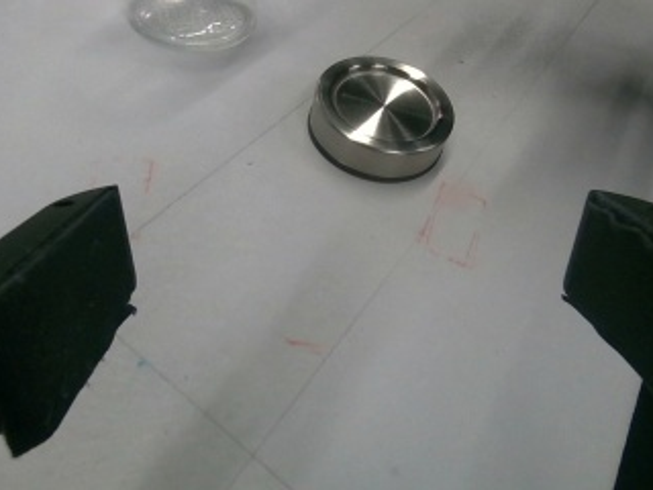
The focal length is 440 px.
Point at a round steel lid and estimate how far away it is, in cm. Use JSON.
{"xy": [380, 121], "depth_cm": 21.4}
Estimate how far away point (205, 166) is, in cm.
20.5
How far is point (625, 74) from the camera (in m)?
0.311
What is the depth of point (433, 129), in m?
0.217
